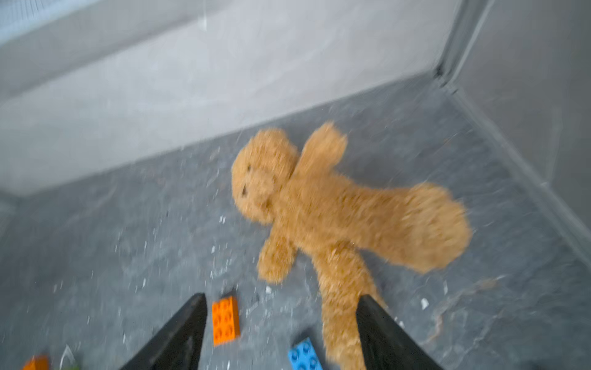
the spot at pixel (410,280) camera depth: 10.9in
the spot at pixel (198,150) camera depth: 19.3in
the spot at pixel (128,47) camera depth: 13.9in
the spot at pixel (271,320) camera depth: 11.6in
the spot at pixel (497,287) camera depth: 10.0in
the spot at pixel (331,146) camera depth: 9.8in
